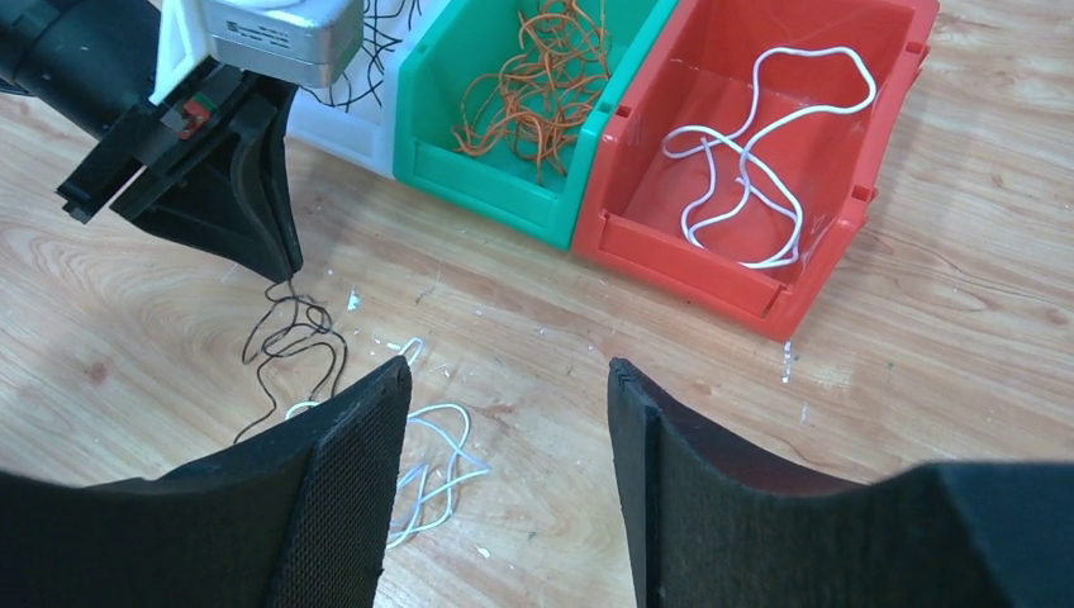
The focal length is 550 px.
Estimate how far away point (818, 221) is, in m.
0.270
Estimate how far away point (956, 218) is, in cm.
30.5
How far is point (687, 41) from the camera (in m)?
0.295
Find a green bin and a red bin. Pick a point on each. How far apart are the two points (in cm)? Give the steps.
Green bin: at (490, 184), depth ≈ 30.4 cm
Red bin: at (642, 193), depth ≈ 33.2 cm
Difference in the image plane ≈ 9.1 cm
Depth difference = 33.2 − 30.4 = 2.8 cm
Total distance = √(difference in the image plane² + depth difference²) = √(9.1² + 2.8²) = 9.5 cm
